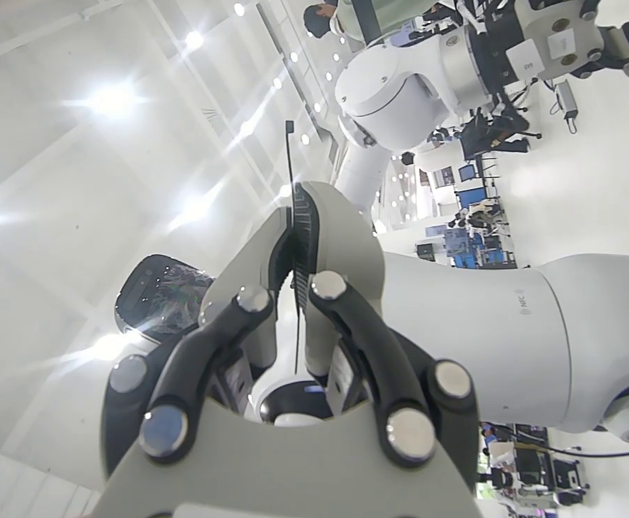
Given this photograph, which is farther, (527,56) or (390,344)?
(527,56)

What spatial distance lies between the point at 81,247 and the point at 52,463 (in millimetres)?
1843

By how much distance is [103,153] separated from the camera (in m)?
2.965

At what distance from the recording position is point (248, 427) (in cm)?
6.9

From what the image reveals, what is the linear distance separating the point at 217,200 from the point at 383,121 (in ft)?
13.467

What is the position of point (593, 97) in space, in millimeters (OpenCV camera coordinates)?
(1631, -931, 1885)

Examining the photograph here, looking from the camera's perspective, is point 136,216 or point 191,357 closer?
point 191,357

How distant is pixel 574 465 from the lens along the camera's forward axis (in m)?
4.149

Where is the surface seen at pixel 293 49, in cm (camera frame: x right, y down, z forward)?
(-29.3, -381.8, 558.1)

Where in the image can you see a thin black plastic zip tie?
(289,160)

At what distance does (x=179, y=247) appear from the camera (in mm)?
3737

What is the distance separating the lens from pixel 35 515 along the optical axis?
254.0 centimetres

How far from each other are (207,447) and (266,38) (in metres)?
6.226

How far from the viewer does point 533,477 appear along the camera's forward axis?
13.918 ft

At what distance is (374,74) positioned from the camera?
0.308 meters

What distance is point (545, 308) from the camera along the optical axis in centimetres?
45.7

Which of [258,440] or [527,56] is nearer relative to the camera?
[258,440]

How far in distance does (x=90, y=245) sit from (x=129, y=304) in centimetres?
295.2
